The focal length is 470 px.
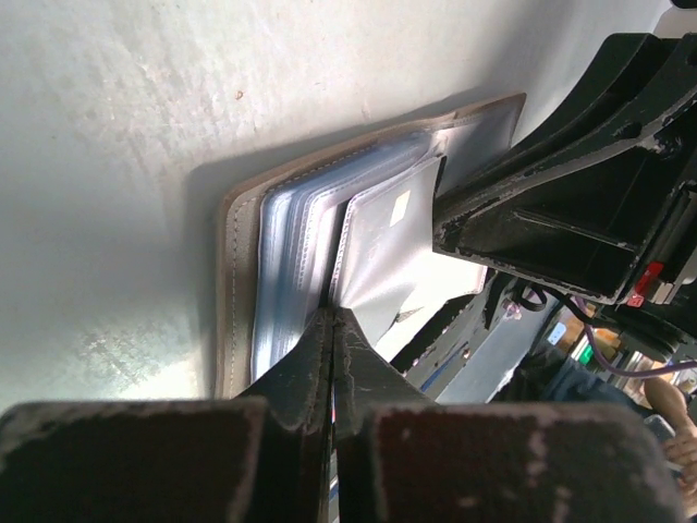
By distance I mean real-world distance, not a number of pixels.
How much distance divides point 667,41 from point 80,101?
0.208 metres

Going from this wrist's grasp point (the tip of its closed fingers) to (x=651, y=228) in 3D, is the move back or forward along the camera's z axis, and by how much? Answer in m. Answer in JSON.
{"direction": "forward", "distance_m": 0.026}

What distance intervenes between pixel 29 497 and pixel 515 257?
182 millimetres

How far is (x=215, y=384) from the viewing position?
148 mm

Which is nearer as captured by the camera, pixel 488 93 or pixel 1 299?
pixel 1 299

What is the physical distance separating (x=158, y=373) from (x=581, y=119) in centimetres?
17.7

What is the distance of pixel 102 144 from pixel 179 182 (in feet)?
0.061

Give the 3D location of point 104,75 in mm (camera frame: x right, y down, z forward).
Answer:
(-40, -31, 76)

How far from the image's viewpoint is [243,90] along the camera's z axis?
3.89 inches

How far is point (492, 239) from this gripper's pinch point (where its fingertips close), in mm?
75

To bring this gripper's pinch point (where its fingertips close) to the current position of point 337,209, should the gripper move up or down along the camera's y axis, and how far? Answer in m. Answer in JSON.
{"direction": "up", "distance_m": 0.032}

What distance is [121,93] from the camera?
8.0 centimetres

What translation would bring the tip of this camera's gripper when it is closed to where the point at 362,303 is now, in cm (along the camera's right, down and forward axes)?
(0.9, -0.4, 0.7)

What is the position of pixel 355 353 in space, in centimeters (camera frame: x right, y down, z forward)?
(0.1, 2.0, 10.1)

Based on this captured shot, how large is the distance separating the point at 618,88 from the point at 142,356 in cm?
19.6

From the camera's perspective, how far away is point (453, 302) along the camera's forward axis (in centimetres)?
32.6

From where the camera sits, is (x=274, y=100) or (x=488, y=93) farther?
(x=488, y=93)

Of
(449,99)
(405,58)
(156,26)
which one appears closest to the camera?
(156,26)

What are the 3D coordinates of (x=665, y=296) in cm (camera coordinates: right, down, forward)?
(12.5, 1.4, 18.5)

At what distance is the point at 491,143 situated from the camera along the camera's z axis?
205 mm

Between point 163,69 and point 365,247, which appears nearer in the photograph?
point 163,69

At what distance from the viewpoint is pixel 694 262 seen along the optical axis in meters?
0.180

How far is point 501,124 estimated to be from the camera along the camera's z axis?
20.6cm

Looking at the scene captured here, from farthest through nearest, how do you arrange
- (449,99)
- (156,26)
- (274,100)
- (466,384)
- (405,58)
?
(466,384) → (449,99) → (405,58) → (274,100) → (156,26)

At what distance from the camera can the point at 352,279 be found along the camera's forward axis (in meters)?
0.144

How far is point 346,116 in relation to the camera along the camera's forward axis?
0.129 metres

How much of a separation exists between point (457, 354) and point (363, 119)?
29.8cm
